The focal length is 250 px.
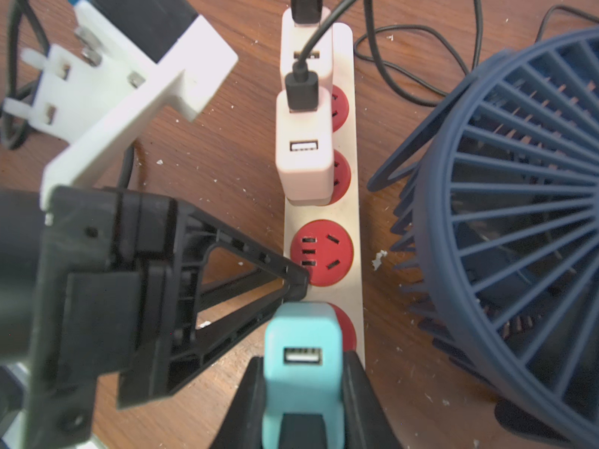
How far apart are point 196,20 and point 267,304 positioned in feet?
0.364

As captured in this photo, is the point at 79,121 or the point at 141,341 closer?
the point at 141,341

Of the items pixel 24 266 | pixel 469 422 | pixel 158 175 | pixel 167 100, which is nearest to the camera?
pixel 24 266

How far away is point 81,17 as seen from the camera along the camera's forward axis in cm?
8.1

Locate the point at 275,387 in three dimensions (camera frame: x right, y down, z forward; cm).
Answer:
(-0.7, 4.3, 7.0)

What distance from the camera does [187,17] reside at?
0.305ft

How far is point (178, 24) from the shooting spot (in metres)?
0.090

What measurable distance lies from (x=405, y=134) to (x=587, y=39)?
103mm

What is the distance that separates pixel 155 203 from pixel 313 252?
92 millimetres

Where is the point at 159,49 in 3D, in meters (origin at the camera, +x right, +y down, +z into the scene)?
(-0.050, -0.058, 0.088)

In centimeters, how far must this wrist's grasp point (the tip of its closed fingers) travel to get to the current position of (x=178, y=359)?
4.3

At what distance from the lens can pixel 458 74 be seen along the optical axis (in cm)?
18.6

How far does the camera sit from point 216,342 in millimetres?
96

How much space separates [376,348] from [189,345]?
108 millimetres

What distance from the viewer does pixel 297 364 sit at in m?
0.071

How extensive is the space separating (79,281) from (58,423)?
0.110ft

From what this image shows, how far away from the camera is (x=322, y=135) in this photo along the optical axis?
123mm

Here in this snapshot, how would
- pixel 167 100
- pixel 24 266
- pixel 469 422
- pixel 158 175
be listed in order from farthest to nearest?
pixel 158 175, pixel 469 422, pixel 167 100, pixel 24 266

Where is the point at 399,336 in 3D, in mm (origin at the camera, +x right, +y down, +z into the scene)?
(59, 62, 151)

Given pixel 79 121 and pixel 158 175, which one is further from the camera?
pixel 158 175

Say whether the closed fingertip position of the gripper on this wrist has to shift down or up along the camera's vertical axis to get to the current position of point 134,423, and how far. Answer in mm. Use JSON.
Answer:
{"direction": "down", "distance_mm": 66}

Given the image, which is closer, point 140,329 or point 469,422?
point 140,329

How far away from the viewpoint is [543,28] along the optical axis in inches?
7.33

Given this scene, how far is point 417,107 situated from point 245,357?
0.198 m

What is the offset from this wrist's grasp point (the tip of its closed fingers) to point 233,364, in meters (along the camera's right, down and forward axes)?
(-0.041, 0.031, 0.063)

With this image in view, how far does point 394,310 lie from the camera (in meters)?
0.153

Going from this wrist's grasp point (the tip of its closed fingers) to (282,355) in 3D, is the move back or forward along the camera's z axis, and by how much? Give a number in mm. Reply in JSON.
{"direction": "back", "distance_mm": 23}
